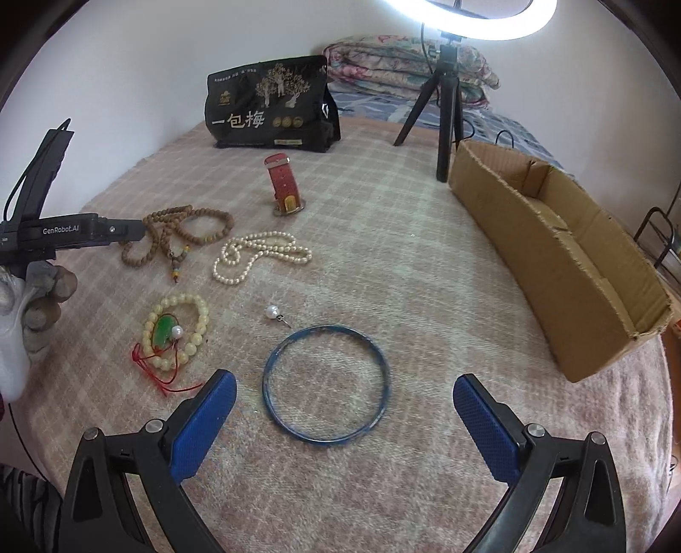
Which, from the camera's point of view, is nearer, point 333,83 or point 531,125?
point 333,83

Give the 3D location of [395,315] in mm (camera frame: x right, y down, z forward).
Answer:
(34, 13, 165)

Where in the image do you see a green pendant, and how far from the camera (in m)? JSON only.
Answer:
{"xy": [164, 331], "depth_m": 0.153}

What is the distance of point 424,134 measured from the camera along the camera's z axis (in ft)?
1.406

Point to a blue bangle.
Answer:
[326,385]

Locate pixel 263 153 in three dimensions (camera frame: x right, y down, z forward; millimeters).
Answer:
(-120, -217, 345)

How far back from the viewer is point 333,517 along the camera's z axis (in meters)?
0.092

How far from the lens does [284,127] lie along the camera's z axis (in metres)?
0.327

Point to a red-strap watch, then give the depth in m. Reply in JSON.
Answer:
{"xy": [284, 183], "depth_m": 0.199}

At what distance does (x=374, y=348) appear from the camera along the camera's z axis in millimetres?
150

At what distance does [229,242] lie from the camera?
208 millimetres

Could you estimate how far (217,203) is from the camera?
0.837ft

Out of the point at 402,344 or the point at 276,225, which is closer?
the point at 402,344

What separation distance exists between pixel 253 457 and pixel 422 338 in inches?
4.68

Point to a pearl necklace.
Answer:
[259, 252]

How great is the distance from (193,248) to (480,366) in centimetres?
24.7

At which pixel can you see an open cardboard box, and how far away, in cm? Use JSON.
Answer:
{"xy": [553, 251], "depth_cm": 12.8}

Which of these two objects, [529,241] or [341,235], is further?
[341,235]

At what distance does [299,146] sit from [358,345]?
0.326 m

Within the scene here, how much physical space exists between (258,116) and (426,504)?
0.490 m

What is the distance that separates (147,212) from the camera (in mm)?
255

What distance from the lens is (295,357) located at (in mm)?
147

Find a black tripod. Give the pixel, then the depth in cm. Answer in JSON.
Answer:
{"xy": [445, 98], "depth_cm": 25.4}
